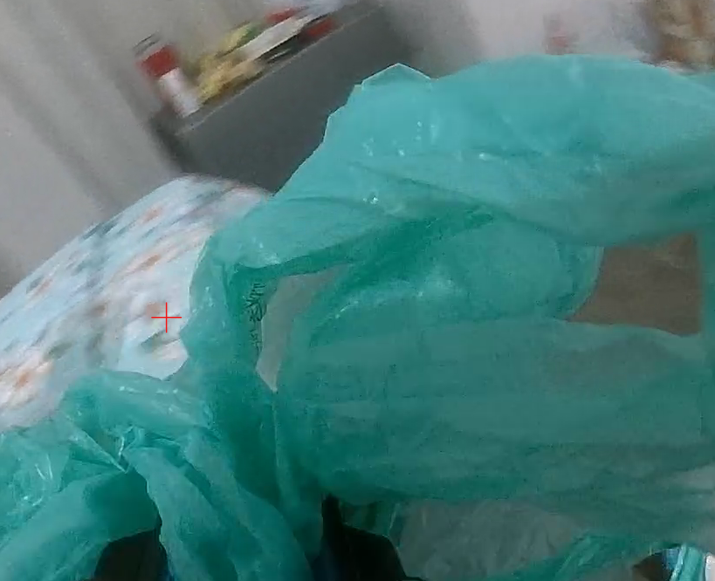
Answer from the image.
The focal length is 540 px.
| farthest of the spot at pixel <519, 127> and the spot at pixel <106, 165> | the spot at pixel <106, 165> |
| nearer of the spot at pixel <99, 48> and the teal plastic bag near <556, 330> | the teal plastic bag near <556, 330> |
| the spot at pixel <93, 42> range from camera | 998 mm |
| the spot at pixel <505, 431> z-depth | 100 mm |
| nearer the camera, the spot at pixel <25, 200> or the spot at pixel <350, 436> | the spot at pixel <350, 436> |
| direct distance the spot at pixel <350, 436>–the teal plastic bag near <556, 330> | 45 mm |
